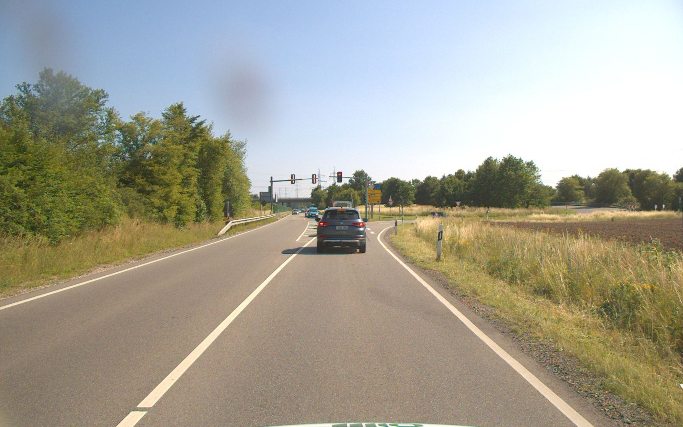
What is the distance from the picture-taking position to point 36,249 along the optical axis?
14.3 meters

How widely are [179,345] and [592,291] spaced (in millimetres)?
7063

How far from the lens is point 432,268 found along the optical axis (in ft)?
49.2

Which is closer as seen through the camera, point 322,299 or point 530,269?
point 322,299

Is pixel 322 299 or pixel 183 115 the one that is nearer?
pixel 322 299

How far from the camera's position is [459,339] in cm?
685

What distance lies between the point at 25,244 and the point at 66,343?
28.2 ft

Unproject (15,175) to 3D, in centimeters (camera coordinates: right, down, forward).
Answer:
(-901, -89, 1562)

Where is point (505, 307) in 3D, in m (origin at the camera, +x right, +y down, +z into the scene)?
(2.45, 1.43, 8.90)

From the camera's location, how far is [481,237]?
2426 centimetres

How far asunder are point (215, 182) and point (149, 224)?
20059mm

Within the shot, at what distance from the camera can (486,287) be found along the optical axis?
36.0 feet

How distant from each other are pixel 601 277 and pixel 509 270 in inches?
109

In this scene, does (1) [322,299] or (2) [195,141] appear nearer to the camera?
(1) [322,299]

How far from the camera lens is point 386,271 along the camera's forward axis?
14.2m

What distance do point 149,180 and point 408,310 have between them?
1014 inches

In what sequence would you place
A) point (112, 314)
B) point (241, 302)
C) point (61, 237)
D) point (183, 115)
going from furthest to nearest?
point (183, 115)
point (61, 237)
point (241, 302)
point (112, 314)

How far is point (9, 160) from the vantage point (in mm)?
16885

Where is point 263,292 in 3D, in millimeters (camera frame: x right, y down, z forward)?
(-1539, 1446, 10593)

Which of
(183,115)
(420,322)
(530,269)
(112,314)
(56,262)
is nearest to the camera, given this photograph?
(420,322)

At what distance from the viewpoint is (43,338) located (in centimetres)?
672

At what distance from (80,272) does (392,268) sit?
7.70 metres

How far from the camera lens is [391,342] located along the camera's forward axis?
6.66m
